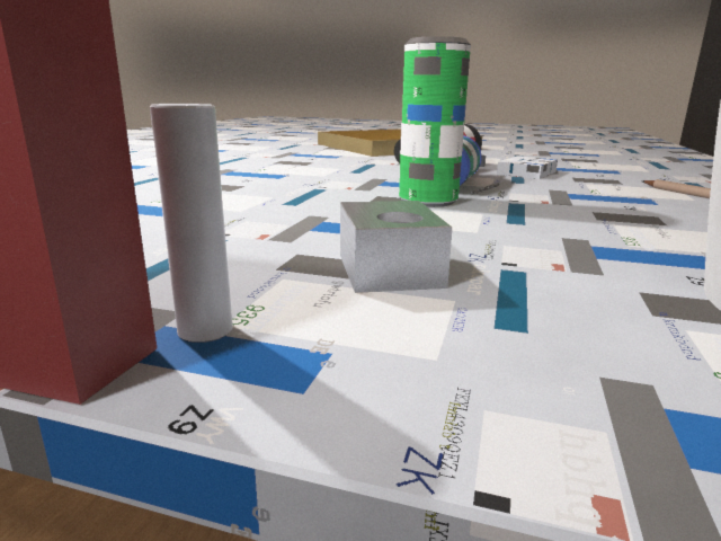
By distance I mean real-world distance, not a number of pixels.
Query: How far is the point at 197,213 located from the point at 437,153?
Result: around 274 mm
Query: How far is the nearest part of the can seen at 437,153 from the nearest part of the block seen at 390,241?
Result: around 127 mm
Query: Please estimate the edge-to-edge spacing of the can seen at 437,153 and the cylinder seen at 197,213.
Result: around 252 mm
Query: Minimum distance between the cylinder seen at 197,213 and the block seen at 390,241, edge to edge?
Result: around 64 mm
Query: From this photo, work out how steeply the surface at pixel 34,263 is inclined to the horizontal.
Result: around 90 deg
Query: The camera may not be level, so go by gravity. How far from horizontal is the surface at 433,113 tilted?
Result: around 90 deg
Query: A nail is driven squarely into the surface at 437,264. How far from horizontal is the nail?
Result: around 0 deg
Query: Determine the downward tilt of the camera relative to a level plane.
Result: around 20 deg
